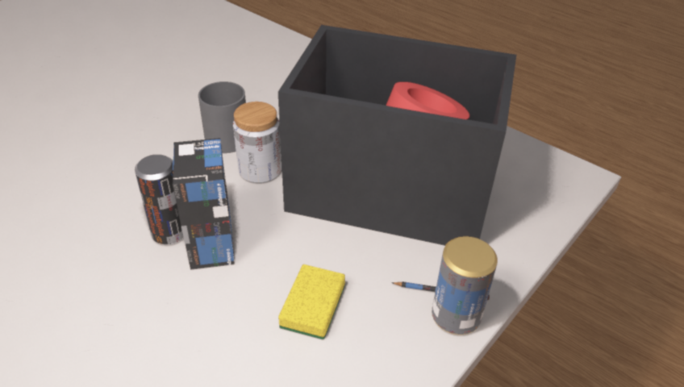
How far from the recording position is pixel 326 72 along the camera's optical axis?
3.351ft

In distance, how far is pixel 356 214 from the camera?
944mm

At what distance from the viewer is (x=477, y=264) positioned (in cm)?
74.8

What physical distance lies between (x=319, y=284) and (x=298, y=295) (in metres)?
0.033

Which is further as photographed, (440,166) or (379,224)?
(379,224)

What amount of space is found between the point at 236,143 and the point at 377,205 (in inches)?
9.78

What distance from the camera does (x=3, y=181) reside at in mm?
1019

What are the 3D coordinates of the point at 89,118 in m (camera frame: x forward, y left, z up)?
(1.155, 0.462, 0.138)

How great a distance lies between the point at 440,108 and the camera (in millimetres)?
932

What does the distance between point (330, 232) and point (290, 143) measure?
6.05 inches

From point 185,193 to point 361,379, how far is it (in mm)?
318

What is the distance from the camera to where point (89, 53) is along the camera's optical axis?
4.354 feet

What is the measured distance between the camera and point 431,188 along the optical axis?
0.872 meters

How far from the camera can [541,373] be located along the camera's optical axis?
1.791m

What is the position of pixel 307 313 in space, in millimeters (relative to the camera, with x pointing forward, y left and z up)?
(808, 44, -154)

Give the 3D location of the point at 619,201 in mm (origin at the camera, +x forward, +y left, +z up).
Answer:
(2348, -1033, -29)

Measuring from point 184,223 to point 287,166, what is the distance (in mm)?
175

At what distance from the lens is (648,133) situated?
2.674m

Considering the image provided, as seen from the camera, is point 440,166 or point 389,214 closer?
point 440,166

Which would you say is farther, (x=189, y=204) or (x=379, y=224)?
(x=379, y=224)

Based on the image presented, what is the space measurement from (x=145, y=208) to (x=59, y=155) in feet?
0.969
